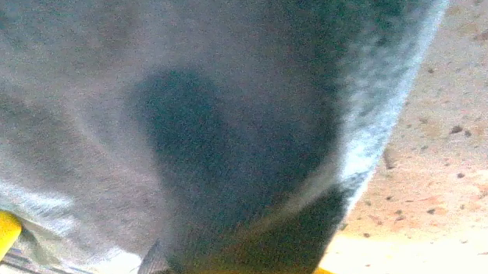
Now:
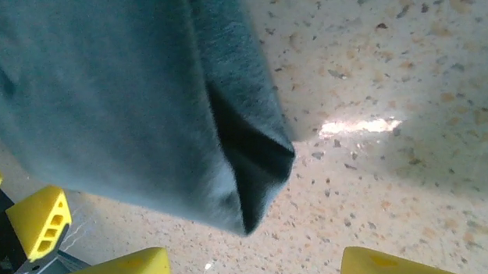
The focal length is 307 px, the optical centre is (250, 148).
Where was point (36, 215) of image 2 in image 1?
out of view
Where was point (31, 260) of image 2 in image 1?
out of view
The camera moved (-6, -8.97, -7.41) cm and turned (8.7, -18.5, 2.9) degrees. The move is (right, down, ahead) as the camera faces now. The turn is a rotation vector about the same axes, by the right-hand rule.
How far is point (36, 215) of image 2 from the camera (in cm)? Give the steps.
Match in image 1: out of view, so can't triangulate
Depth by eye: about 25.9 cm
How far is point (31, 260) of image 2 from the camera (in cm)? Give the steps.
Match in image 1: out of view, so can't triangulate
Depth by eye: about 25.3 cm
